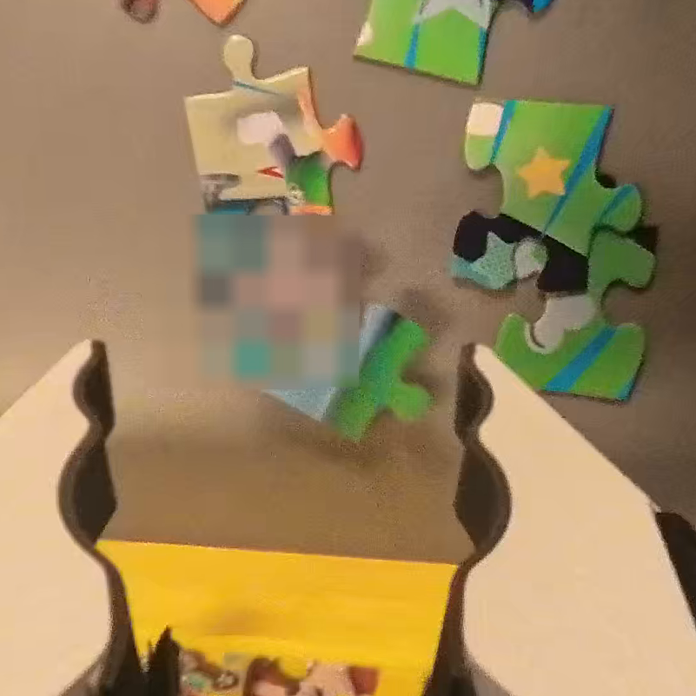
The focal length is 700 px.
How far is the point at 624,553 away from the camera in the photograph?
86 mm

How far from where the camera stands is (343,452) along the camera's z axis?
0.252 m

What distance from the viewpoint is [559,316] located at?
0.246m

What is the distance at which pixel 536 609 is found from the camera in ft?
0.251

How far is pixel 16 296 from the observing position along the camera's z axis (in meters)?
0.258
